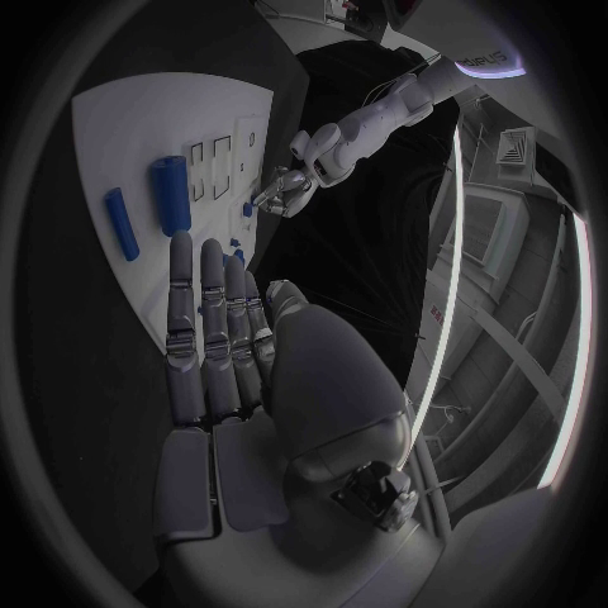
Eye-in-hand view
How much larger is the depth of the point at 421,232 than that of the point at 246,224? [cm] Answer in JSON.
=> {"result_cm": 59.5}
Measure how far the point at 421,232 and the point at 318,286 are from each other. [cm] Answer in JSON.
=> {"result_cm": 82.7}
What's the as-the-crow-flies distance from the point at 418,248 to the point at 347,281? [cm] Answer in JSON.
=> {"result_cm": 58.3}
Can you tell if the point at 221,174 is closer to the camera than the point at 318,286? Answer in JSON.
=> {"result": true}
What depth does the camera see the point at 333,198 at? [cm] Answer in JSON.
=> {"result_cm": 90.0}
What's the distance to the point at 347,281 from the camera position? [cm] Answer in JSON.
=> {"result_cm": 96.5}
